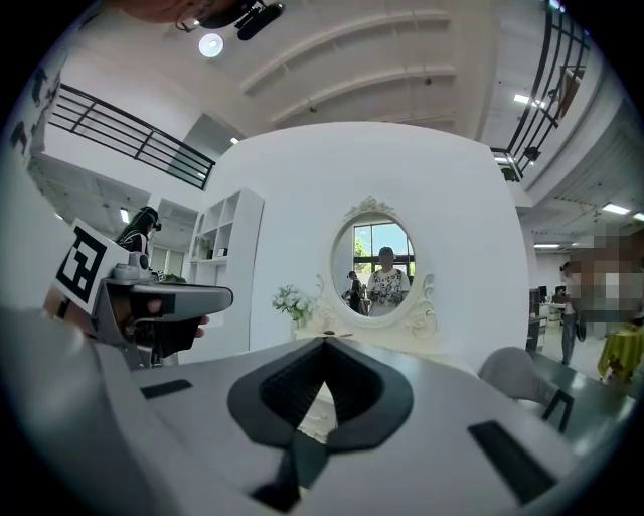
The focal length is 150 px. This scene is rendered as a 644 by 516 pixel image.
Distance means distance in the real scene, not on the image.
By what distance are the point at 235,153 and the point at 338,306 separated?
9.680 feet

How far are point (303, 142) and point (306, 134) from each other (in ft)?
0.42

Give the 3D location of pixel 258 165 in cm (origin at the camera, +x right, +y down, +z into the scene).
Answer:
(-78.7, -113.9, 156.2)

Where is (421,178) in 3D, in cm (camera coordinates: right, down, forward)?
(55.5, -47.1, 72.4)

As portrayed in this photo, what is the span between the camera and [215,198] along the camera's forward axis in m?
2.02

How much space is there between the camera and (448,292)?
0.59 m

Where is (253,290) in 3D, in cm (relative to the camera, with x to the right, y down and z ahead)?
(-59.4, 24.7, 119.6)

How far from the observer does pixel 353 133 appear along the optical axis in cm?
101.0

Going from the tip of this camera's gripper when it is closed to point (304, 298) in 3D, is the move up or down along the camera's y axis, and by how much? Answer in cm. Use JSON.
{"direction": "down", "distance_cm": 16.6}

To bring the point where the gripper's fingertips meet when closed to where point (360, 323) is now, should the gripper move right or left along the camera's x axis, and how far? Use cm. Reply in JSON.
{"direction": "right", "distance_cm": 19.7}

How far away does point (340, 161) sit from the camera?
3.266 ft

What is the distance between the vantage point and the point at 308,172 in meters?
1.12

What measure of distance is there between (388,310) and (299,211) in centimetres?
88.2

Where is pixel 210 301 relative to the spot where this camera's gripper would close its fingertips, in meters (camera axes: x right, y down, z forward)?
(-0.111, -0.011, 0.029)

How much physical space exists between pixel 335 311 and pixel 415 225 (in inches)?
24.78

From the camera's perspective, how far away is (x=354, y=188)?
900 millimetres

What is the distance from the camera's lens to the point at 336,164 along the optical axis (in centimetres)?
100.6

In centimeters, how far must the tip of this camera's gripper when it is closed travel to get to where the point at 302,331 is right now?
79.4

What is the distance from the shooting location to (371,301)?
2.535ft

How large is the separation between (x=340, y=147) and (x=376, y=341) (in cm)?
134.1

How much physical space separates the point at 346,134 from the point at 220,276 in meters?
1.80

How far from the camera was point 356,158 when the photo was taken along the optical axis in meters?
0.94

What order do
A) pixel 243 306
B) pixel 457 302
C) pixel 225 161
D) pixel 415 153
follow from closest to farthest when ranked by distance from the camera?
pixel 457 302
pixel 415 153
pixel 243 306
pixel 225 161

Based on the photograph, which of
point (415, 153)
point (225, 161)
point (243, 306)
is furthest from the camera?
point (225, 161)

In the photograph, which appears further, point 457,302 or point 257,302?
point 257,302

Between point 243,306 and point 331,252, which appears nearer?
point 331,252

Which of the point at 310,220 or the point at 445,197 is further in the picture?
the point at 310,220
